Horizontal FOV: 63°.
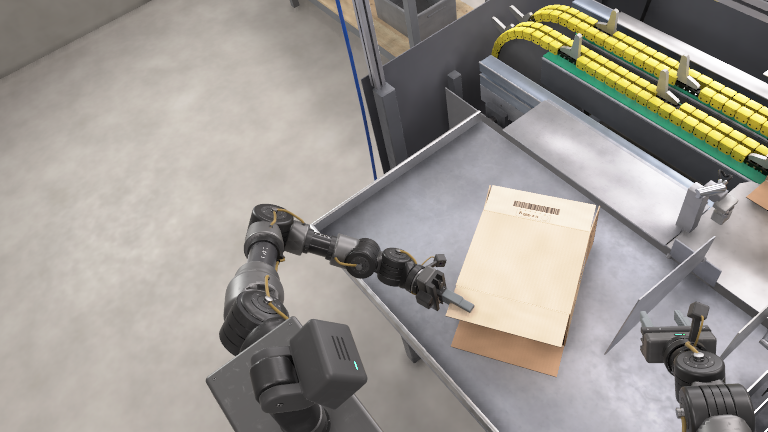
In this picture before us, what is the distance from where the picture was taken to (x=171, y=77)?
12.763 ft

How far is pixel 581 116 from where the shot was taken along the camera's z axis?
1.933 m

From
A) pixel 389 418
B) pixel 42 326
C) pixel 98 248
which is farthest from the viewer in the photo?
pixel 98 248

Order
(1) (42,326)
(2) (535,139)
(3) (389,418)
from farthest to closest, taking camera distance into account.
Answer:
1. (1) (42,326)
2. (3) (389,418)
3. (2) (535,139)

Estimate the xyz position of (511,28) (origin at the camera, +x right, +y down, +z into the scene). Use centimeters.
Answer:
(45.9, -67.5, 224.6)

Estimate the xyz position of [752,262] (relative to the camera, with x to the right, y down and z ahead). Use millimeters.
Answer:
(889, 112, 1505)

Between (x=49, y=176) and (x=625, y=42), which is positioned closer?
(x=625, y=42)

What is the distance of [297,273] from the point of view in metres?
2.846

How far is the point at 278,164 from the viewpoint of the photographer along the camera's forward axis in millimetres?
3284

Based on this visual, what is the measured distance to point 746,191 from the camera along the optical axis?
1.628m

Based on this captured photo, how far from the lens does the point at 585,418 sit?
1373 mm

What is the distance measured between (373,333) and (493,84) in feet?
3.691

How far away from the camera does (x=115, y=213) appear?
10.687ft

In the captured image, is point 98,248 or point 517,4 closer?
point 517,4

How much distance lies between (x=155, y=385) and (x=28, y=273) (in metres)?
1.036

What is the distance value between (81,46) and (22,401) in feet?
8.442

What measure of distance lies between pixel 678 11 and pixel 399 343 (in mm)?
1699

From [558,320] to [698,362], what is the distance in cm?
40.6

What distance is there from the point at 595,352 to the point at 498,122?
1.019m

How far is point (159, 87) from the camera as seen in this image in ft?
12.625

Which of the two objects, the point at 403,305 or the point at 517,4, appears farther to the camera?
the point at 517,4

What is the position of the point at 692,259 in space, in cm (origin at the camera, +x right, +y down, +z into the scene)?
(69.2, 9.8, 139.9)

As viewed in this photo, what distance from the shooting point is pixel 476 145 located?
1.909m
